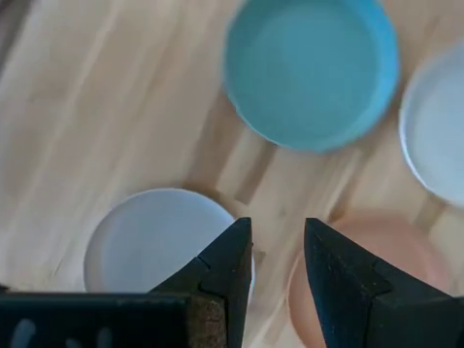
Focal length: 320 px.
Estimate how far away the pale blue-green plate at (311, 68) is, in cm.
34.4
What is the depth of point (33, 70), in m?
0.34
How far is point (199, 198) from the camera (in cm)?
34.1
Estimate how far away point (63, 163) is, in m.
0.35
